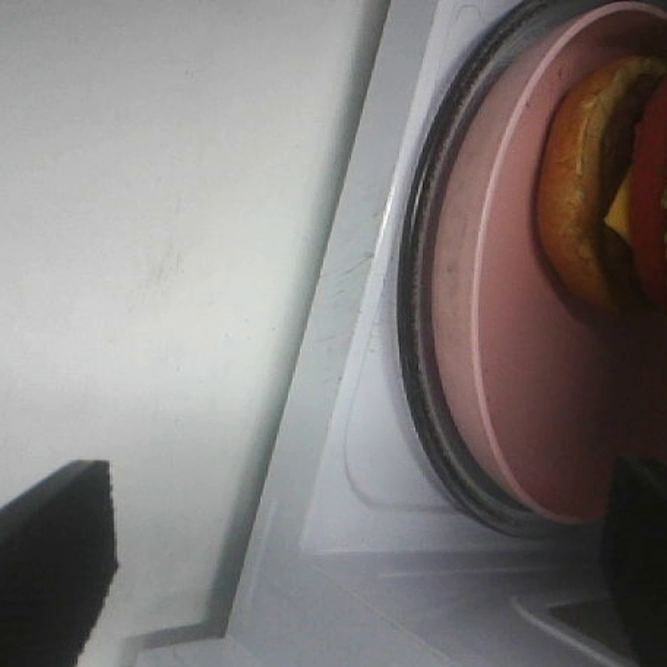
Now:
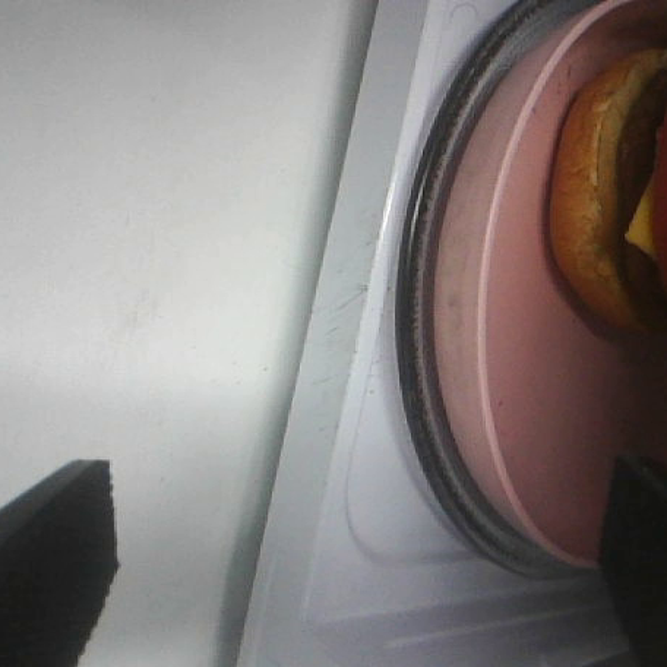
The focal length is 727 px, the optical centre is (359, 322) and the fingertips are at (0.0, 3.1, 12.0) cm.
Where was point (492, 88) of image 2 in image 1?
[491, 81]
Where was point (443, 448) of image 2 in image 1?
[435, 407]
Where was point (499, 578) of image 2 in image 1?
[479, 532]
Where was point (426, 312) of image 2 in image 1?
[424, 280]
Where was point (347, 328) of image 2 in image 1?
[352, 291]
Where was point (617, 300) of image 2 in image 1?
[595, 281]
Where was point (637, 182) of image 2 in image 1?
[616, 173]
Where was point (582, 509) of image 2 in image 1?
[563, 472]
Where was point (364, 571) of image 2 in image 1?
[359, 512]
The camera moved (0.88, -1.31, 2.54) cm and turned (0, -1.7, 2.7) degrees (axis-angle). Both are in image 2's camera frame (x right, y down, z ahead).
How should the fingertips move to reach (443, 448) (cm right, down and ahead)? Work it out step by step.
In image 1: (435, 407)
Lens distortion: small
Corrected for the turn = (435, 407) rotated by (0, 1.7, -2.7) degrees = (461, 403)
Disparity in y = 403 - 448 = -45 px
Pixels from centre = 403 - 322 = 81 px
Depth = (focal length * move down - pixels from centre * move ahead) / disparity = (727 * (-1.31) - 81 * 2.54) / (-45) = (-952.37 - 205.74) / (-45) = -1158.11 / (-45) = 25.7 cm
Right of the camera = (x - centre x) * depth / focal length = (443 - 359) * 25.7 / 727 = 3.0 cm
Down from the camera = (y - centre y) * depth / focal length = (448 - 322) * 25.7 / 727 = 4.5 cm
From the fingertips = (right, down, depth) - fingertips = (3.0, 4.5, 25.7) - (0.0, 3.1, 12.0) = (3.0, 1.4, 13.7) cm
Between the fingers? no
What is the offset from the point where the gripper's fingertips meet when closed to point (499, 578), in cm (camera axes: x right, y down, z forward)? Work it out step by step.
In image 1: (479, 532)
Lens distortion: small
Corrected for the turn = (479, 532) rotated by (0, 1.7, -2.7) degrees = (511, 527)
Disparity in y = 527 - 578 = -51 px
Pixels from centre = 527 - 322 = 205 px
Depth = (focal length * move down - pixels from centre * move ahead) / disparity = (727 * (-1.31) - 205 * 2.54) / (-51) = (-952.37 - 520.7) / (-51) = -1473.07 / (-51) = 28.9 cm
Right of the camera = (x - centre x) * depth / focal length = (499 - 359) * 28.9 / 727 = 5.6 cm
Down from the camera = (y - centre y) * depth / focal length = (578 - 322) * 28.9 / 727 = 10.2 cm
From the fingertips = (right, down, depth) - fingertips = (5.6, 10.2, 28.9) - (0.0, 3.1, 12.0) = (5.6, 7.1, 16.9) cm
Between the fingers? no
